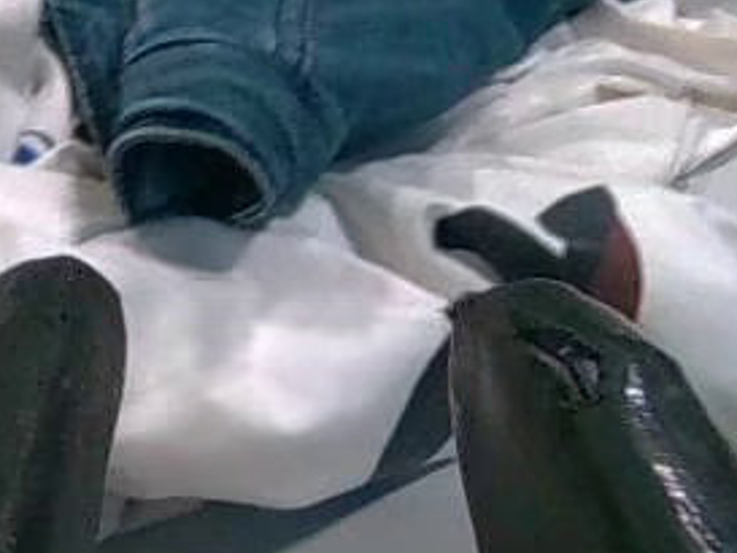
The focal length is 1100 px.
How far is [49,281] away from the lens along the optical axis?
0.299 ft

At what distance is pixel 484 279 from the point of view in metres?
0.258

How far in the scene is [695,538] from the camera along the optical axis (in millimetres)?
67

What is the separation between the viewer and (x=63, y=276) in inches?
3.66

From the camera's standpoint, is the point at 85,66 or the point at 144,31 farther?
the point at 85,66

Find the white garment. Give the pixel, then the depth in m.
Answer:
[217,322], 0.230 m

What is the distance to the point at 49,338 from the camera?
8.2 centimetres

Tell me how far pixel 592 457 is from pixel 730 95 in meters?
0.371

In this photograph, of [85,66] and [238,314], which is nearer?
[238,314]

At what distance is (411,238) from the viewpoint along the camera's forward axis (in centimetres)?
26.1

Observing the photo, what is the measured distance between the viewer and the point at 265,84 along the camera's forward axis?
240 mm

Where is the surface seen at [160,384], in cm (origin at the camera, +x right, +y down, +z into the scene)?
(-4.1, 2.1, 21.2)

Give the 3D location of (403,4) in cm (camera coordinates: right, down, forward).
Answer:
(0.9, -8.0, 33.1)

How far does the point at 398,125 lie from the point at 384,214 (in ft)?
0.136

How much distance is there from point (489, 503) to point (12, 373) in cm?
4.1

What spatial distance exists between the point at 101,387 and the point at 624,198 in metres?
0.209

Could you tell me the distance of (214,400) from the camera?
216 millimetres
